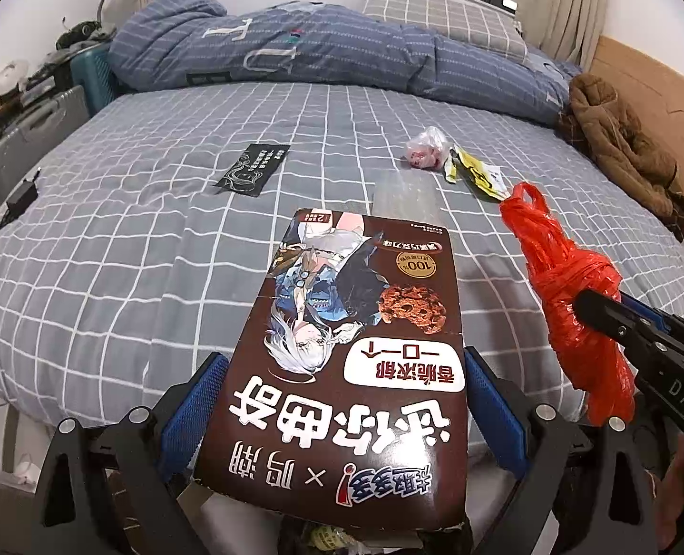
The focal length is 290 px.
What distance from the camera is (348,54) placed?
625 millimetres

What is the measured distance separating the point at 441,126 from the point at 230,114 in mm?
453

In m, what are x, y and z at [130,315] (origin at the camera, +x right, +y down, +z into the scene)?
(-0.176, 0.032, 0.196)

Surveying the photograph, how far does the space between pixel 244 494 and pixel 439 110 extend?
33.35 inches

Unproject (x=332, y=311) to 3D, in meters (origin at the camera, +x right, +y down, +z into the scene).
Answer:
(-0.004, 0.014, 0.117)

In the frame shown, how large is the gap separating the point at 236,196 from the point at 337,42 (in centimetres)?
64.0

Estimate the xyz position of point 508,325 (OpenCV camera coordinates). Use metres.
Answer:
(0.137, 0.040, 0.212)

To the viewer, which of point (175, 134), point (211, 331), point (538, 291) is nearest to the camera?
point (538, 291)

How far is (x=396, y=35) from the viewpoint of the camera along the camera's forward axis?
23.60 inches

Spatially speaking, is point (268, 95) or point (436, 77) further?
point (436, 77)

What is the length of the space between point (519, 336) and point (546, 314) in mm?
63

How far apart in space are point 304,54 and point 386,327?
823 millimetres

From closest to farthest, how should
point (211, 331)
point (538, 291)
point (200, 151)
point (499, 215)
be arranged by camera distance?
1. point (538, 291)
2. point (211, 331)
3. point (499, 215)
4. point (200, 151)

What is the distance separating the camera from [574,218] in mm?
369

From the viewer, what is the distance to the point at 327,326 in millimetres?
113

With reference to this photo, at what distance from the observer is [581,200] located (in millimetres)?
417

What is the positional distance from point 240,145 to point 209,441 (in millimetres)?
408

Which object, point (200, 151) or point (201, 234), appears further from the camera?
point (200, 151)

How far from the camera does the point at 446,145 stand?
0.357m

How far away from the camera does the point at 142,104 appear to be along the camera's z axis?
23.51 inches

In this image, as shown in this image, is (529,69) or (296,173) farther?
(529,69)

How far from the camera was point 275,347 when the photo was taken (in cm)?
10.6

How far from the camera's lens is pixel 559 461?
0.046m
